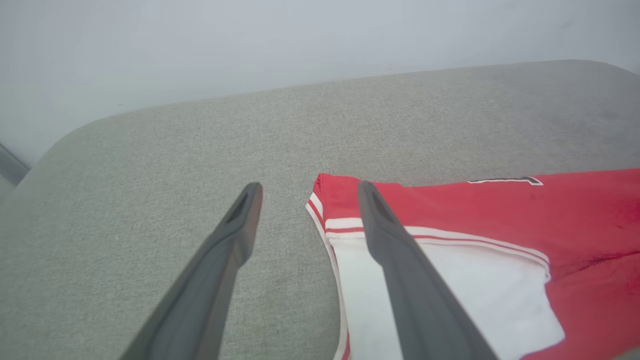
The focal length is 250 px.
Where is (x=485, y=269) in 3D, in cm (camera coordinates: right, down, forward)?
(12.9, 7.6, 18.6)

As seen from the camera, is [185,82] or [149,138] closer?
[149,138]

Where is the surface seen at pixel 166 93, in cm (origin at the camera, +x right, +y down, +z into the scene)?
(-34.8, -17.9, 54.4)

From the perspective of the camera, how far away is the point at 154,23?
446 millimetres

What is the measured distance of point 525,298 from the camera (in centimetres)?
16.9

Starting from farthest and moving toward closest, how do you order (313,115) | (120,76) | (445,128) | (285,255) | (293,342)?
(120,76), (313,115), (445,128), (285,255), (293,342)

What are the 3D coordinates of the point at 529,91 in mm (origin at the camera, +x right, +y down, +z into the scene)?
(329, -127, 372)

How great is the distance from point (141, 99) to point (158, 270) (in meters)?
0.504

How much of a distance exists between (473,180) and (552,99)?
25.1 cm

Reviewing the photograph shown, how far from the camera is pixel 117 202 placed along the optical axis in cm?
25.5

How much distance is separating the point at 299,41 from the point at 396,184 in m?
0.411

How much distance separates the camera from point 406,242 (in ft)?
0.238

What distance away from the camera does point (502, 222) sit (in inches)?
8.44

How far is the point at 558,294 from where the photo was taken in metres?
0.172

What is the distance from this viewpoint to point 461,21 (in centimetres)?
54.3

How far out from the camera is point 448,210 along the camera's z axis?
0.732 feet

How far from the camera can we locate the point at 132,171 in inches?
11.29

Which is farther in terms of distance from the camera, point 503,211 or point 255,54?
point 255,54

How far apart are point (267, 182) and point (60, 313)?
0.204 meters

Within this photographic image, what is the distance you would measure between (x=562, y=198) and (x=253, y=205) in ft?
0.926

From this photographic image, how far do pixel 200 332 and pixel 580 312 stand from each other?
24.8 cm

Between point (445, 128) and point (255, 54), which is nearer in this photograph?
point (445, 128)

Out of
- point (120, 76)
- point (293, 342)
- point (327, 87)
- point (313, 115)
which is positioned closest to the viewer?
point (293, 342)
